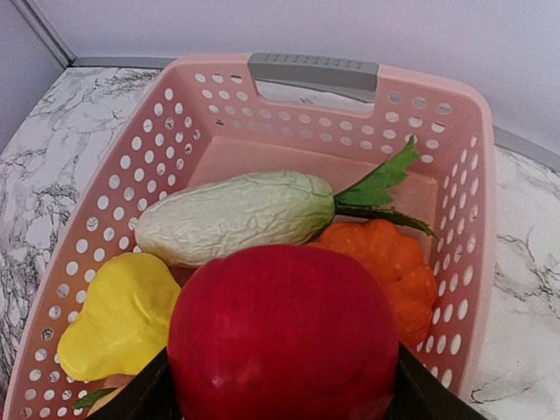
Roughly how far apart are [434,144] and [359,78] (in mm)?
66

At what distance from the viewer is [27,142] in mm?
354

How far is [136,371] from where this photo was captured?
0.132 meters

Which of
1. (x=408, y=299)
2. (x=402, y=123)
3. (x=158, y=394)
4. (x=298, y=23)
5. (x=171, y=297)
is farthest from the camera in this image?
(x=298, y=23)

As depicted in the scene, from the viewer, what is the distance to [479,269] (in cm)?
9.9

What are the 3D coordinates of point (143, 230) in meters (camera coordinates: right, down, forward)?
(-0.081, 0.014, 0.175)

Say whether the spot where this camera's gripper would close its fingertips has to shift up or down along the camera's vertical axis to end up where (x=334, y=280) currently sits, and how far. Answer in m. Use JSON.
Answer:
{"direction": "up", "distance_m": 0.034}

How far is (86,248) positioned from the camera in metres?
0.158

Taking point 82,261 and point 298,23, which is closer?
point 82,261

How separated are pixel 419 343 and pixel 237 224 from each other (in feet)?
0.381

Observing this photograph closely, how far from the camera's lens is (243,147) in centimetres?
24.6

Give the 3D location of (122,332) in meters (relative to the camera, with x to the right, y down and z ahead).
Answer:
(-0.076, 0.063, 0.130)

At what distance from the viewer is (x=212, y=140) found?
25.5 cm

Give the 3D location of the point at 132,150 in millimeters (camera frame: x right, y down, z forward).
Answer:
(-92, -37, 180)

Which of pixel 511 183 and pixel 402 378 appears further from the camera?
pixel 511 183

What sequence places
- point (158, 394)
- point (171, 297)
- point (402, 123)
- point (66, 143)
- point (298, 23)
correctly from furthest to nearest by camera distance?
point (66, 143) > point (298, 23) > point (402, 123) > point (171, 297) > point (158, 394)

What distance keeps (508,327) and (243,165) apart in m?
0.231

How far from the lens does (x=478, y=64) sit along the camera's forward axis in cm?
18.5

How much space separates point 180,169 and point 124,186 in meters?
0.056

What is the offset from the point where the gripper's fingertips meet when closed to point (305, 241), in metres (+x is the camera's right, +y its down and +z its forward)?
(0.016, -0.032, 0.074)

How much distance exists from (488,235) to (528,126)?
0.193m

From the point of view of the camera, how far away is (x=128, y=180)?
18.1 centimetres

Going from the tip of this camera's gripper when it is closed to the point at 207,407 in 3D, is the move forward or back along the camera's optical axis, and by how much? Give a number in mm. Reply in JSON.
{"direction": "back", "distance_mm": 39}

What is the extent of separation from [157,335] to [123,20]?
1.327 feet

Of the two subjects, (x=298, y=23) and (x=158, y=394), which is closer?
(x=158, y=394)

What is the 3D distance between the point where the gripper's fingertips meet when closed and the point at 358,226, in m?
0.081

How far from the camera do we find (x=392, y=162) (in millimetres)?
174
